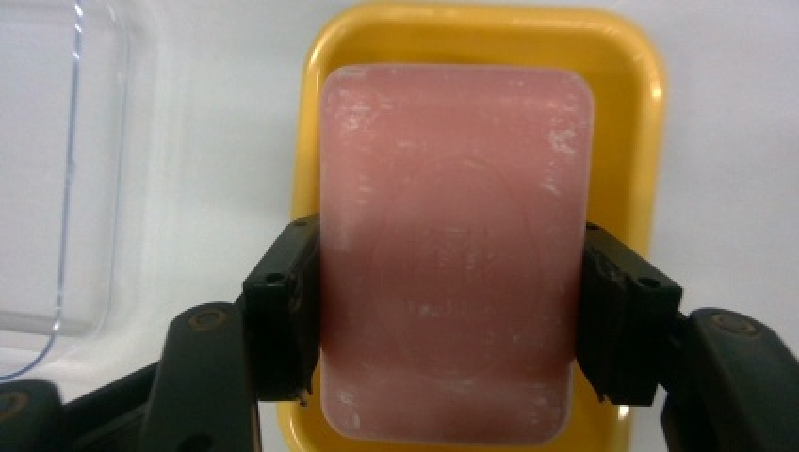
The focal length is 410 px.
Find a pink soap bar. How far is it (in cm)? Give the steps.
Position in the image: (453, 255)
Edges: (321, 255), (581, 255)
Size in the image = 581 - 321 = 260 px
True size: about 4.5 cm
Depth = focal length * true size / size in the image = 410 * 4.5 / 260 = 7.1 cm
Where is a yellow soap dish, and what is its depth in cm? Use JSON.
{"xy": [490, 38], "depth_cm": 11.0}
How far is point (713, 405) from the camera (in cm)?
5.3
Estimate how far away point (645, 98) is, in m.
0.104
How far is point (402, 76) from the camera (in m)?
0.066
